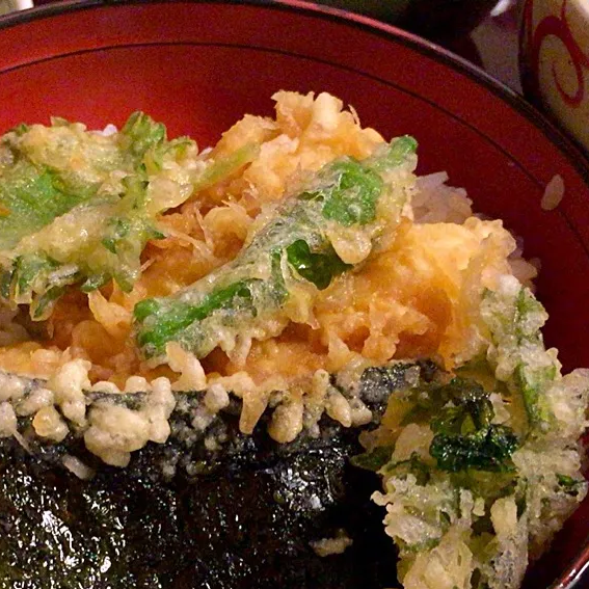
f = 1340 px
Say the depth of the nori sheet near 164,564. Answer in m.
Around 0.213 metres.
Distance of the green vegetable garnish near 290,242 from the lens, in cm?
23.2 centimetres from the camera.
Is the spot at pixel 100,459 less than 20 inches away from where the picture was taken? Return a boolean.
true
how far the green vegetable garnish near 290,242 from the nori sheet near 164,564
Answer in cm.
~6.1 centimetres
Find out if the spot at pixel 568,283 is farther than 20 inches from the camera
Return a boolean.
false
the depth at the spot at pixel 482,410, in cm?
Approximately 20.6 centimetres.
